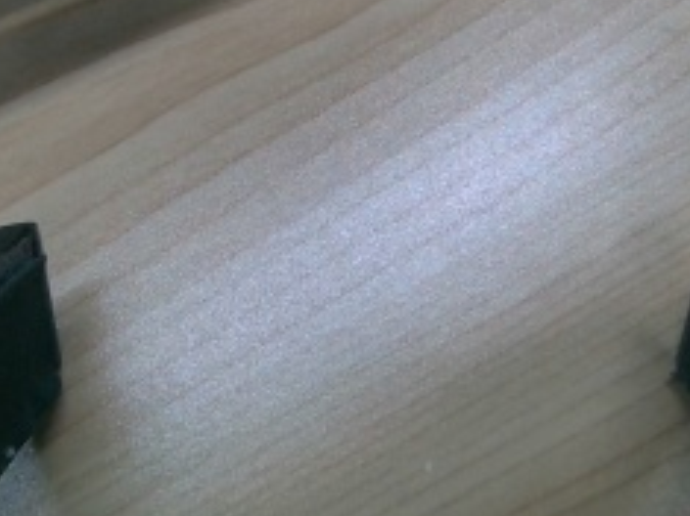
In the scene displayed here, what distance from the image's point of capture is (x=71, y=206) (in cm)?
10.4

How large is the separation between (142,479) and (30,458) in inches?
0.65

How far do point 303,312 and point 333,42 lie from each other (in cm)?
5.2

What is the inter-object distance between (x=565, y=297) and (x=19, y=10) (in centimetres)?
11.1

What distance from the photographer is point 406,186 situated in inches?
4.24

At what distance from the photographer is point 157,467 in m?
0.090

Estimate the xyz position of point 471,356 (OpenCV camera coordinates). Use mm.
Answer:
(19, 15, 98)

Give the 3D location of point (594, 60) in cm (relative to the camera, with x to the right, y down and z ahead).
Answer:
(4.6, -3.7, 11.9)

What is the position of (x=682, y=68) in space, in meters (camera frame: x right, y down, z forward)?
(0.062, -0.035, 0.119)

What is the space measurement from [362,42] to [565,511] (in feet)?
0.279

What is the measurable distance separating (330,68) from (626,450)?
79 millimetres

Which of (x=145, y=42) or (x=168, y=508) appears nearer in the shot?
(x=168, y=508)

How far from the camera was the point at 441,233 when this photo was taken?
10.5 centimetres

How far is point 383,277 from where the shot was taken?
0.334 ft

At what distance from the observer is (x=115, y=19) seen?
0.385 ft

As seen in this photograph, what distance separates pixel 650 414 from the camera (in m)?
0.096

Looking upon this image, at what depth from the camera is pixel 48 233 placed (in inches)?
4.01

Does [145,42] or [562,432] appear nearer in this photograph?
[562,432]

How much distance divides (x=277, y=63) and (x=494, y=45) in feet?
0.133

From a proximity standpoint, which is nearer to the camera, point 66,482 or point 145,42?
point 66,482

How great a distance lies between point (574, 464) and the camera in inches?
3.65
